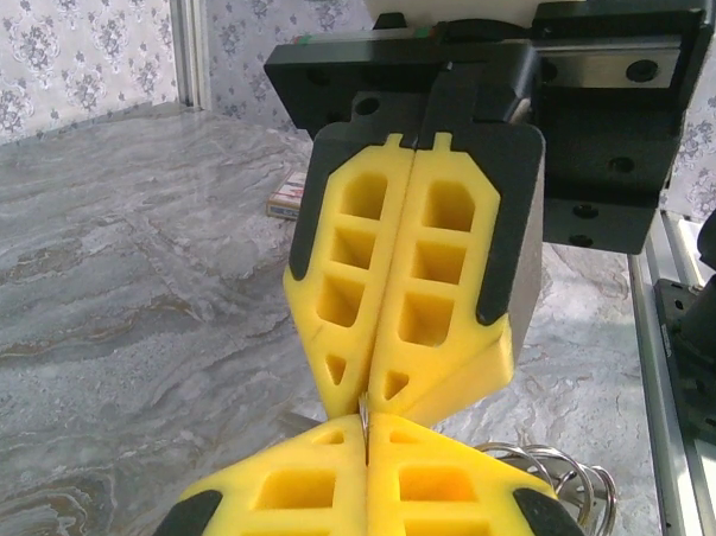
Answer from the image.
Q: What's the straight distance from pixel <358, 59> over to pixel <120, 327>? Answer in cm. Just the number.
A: 29.8
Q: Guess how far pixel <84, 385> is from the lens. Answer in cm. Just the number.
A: 29.2
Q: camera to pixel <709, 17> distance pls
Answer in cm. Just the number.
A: 8.8
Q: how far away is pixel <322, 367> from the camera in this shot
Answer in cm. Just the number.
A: 10.0
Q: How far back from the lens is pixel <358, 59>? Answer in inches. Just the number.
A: 4.4
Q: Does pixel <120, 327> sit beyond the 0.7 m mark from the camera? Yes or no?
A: no
